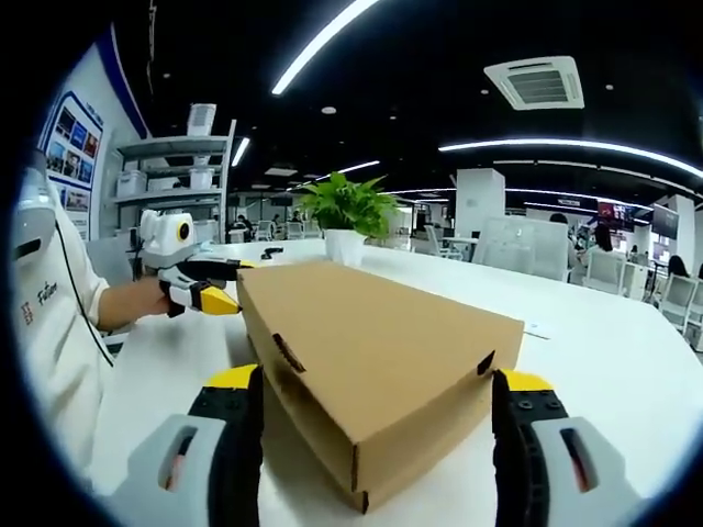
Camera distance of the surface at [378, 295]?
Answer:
Approximately 7.8 in
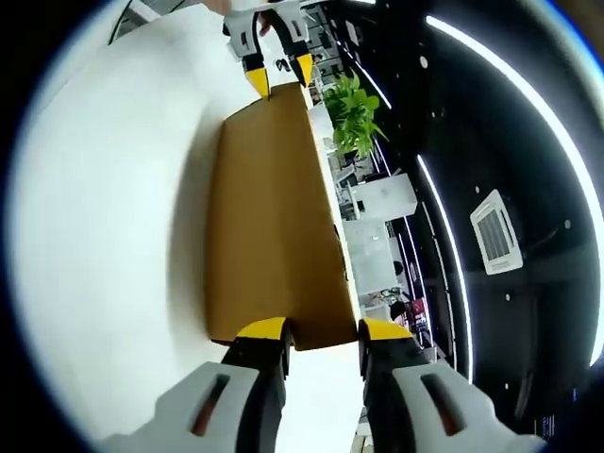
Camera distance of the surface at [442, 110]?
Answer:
Approximately 88.3 in
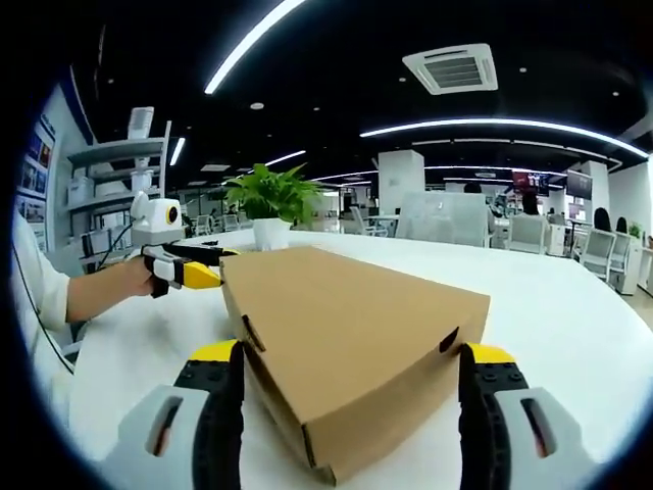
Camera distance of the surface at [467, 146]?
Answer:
Approximately 164.7 in
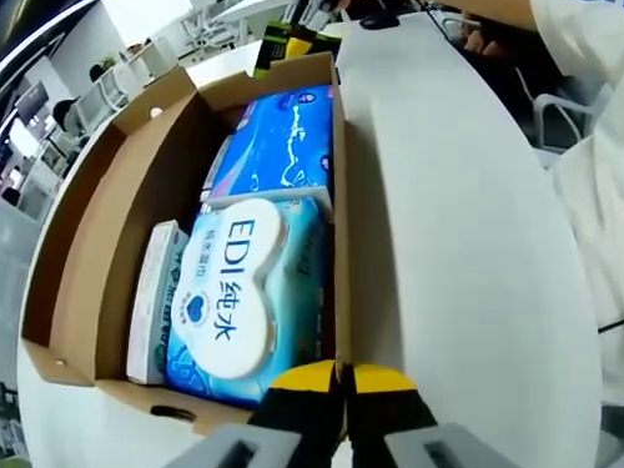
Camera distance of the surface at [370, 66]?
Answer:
Approximately 13.7 in
